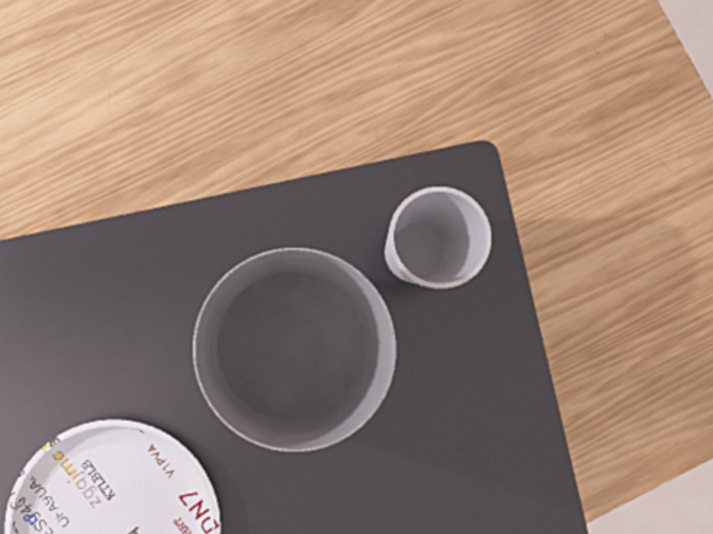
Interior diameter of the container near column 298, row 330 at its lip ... 114 mm
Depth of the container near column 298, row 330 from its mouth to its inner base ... 166 mm
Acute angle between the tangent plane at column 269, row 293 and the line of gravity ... 90 degrees
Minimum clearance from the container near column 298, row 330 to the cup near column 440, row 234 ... 29 mm
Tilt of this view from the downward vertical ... 7 degrees
